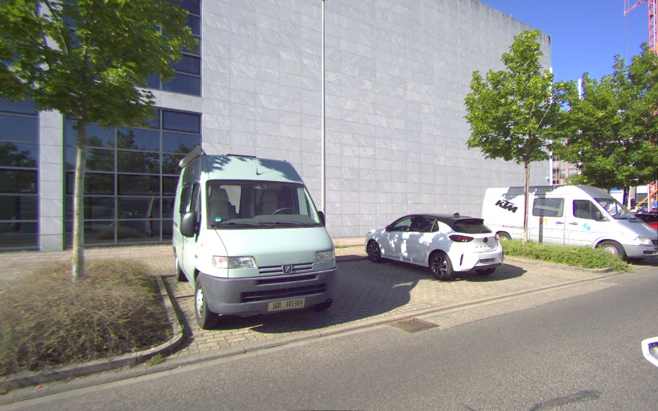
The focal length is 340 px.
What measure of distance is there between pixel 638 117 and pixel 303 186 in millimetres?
17919

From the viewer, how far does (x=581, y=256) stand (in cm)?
938

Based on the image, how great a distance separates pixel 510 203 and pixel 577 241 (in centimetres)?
362

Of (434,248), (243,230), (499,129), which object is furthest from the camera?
(499,129)

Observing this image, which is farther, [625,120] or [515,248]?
[625,120]

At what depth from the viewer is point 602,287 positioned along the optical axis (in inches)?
263

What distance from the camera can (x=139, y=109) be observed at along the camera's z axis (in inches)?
235

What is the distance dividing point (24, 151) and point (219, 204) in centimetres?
3171

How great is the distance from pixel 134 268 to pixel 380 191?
14430mm

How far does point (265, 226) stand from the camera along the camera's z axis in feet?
15.1

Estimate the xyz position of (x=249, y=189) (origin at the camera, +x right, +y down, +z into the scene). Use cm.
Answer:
(-151, -33, 622)

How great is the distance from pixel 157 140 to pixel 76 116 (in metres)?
8.93

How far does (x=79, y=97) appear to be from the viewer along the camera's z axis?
16.7ft

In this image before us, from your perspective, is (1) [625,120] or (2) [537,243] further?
(1) [625,120]

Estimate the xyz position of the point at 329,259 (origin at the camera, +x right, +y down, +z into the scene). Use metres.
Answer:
(-0.03, 0.70, 4.74)

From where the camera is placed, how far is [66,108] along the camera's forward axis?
4.66 meters

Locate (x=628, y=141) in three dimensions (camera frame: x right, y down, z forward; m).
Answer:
(12.91, -2.77, 14.69)

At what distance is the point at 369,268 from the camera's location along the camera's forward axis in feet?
28.2

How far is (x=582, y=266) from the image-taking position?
353 inches

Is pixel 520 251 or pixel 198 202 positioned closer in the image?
pixel 198 202

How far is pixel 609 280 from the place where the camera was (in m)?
7.43

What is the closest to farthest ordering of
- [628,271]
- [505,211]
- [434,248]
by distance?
1. [434,248]
2. [628,271]
3. [505,211]

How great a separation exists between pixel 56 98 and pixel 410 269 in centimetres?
757
